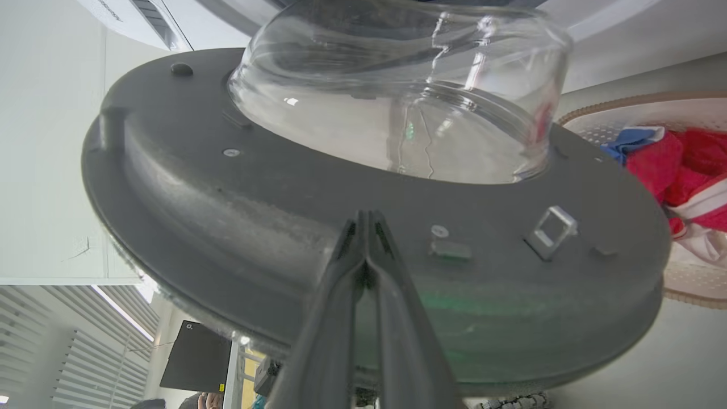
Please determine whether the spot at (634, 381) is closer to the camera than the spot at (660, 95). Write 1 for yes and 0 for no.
0
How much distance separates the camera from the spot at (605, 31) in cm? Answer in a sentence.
The distance between the lens and the spot at (605, 31) is 30.9 cm.
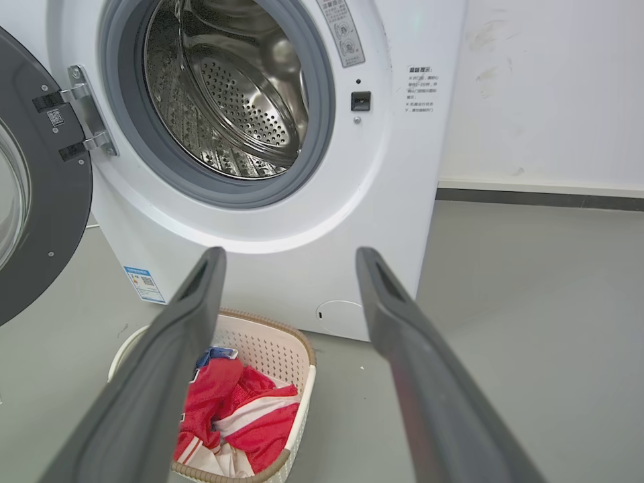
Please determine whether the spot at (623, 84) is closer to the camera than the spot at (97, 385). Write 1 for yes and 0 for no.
0
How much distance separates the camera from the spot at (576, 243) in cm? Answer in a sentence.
The distance between the lens and the spot at (576, 243) is 91.2 cm.
